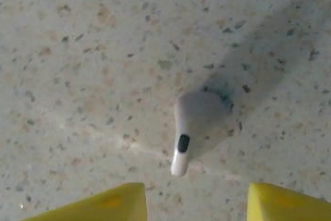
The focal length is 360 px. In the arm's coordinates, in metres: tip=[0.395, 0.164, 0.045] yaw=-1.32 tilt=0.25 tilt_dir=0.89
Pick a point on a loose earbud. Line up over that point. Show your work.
Loose earbud: pixel (197, 116)
Spot straight below the gripper: (210, 141)
Offset right in the image ~ -0.003 m
Offset up in the image ~ 0.013 m
Image right, in the arm's axes = (cos(yaw), sin(yaw)) = (cos(-1.32), sin(-1.32)) = (0.248, -0.969)
Image up, in the arm's axes = (-sin(yaw), cos(yaw)) = (0.969, 0.248)
Move = offset right * image right + offset up * image up = -0.003 * (0.248, -0.969) + 0.013 * (0.969, 0.248) = (0.012, 0.006) m
Goal = tip + move = (0.395, 0.164) + (0.012, 0.006) = (0.407, 0.170) m
Length of the move = sqrt(0.012**2 + 0.006**2) = 0.013 m
Lined up before the move (within 0.02 m)? 0.013 < 0.02, so yes
